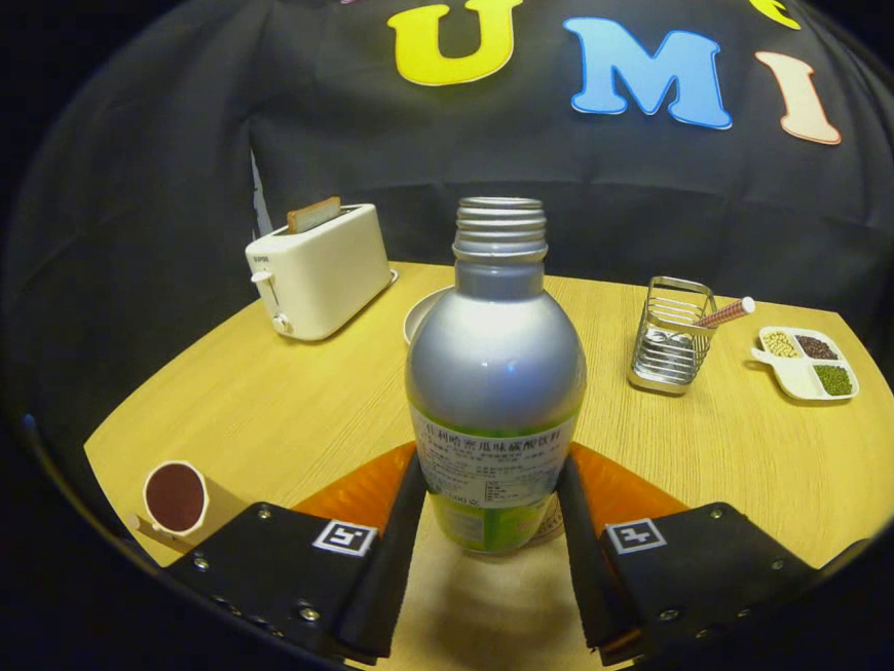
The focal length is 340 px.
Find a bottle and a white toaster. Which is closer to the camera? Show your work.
Bottle: pixel (498, 364), depth ≈ 8.7 cm
White toaster: pixel (320, 271), depth ≈ 40.4 cm
Depths: 8.7 < 40.4
Closer to the camera: bottle
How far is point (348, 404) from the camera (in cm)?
31.9
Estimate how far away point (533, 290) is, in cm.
9.5
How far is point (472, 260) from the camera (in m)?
0.091
